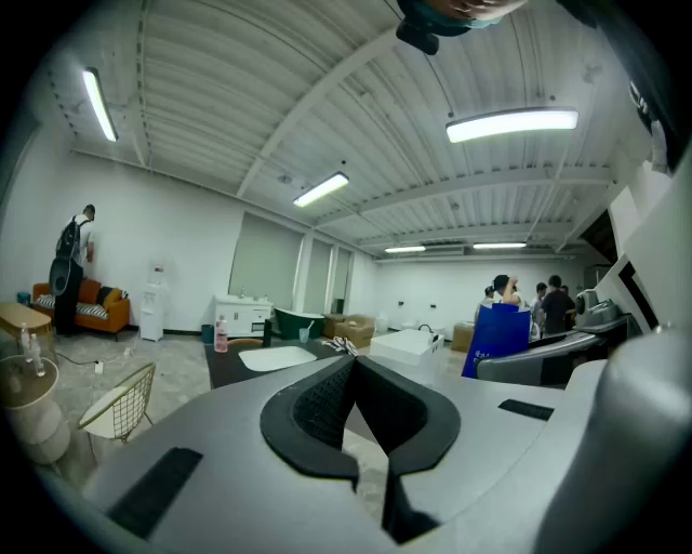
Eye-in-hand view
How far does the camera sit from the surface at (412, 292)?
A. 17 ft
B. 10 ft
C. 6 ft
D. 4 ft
A.
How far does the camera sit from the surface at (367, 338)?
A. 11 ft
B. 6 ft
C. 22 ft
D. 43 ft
A.
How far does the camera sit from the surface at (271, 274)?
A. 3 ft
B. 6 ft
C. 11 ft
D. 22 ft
C.
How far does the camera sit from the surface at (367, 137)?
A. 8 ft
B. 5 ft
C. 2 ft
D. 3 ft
B.
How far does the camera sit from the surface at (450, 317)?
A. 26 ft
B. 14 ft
B.
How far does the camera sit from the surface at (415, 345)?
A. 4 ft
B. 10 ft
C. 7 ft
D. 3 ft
C.
